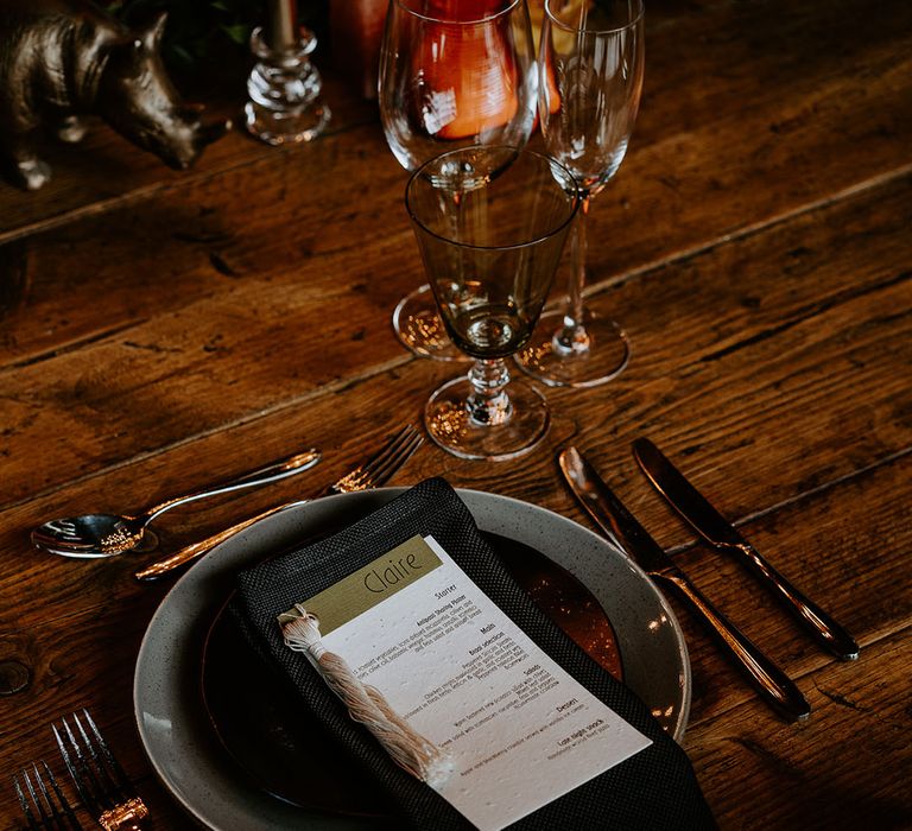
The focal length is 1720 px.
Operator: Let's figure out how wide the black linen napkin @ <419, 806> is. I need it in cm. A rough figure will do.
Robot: 12 cm
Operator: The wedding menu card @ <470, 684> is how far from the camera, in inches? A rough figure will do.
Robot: 32 in
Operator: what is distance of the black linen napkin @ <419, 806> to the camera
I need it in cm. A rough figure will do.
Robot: 76 cm
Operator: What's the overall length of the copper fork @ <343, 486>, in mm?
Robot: 179 mm
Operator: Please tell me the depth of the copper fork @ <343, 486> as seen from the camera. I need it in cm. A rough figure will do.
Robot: 96 cm
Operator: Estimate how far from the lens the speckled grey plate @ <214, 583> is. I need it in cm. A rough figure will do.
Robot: 87 cm
